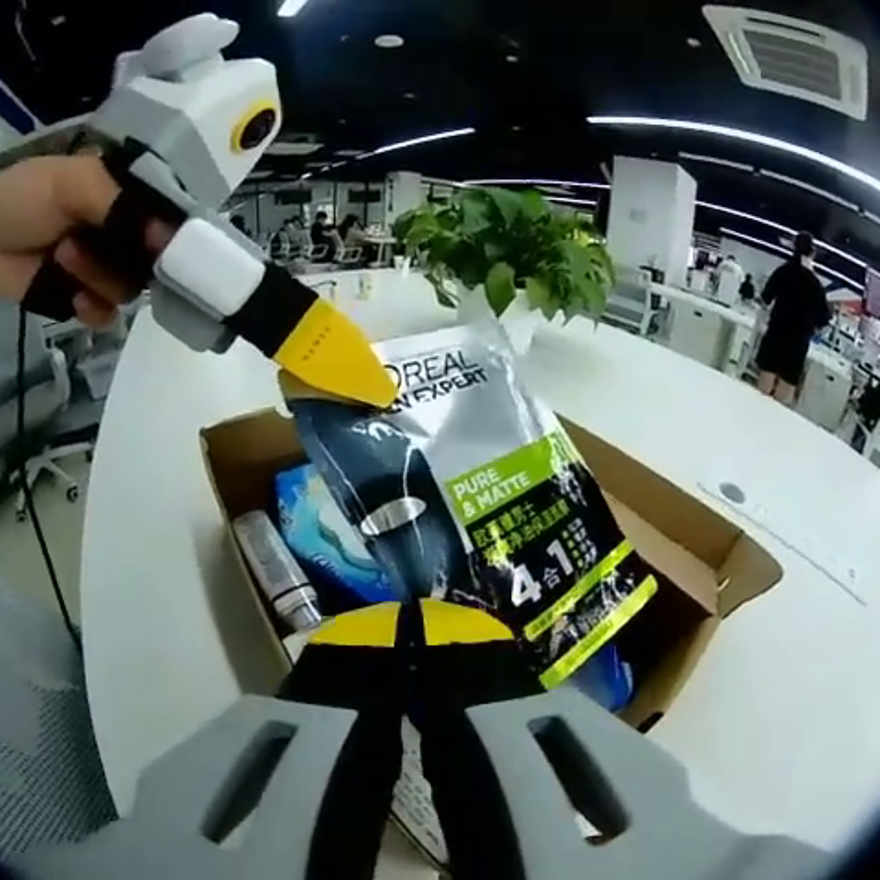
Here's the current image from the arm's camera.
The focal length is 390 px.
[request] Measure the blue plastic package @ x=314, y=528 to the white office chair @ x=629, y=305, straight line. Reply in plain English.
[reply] Around 330.0 centimetres.
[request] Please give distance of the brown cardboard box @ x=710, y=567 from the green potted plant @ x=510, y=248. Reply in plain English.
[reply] approx 48.9 centimetres
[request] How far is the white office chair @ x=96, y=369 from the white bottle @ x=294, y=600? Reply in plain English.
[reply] About 242.0 centimetres.
